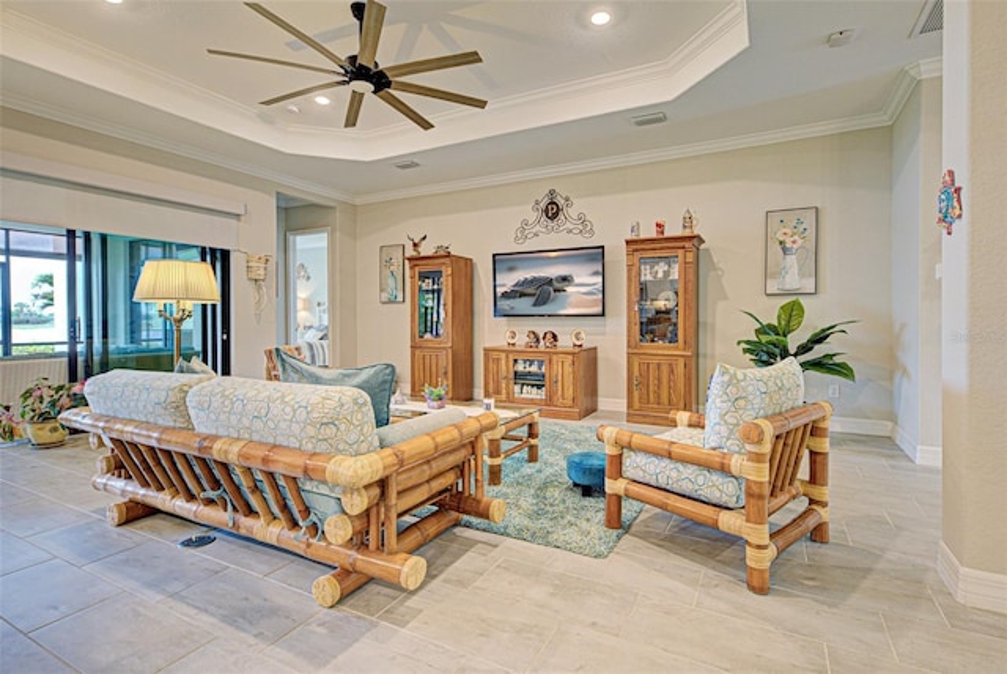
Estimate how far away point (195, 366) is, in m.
2.529
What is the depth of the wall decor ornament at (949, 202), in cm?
202.9
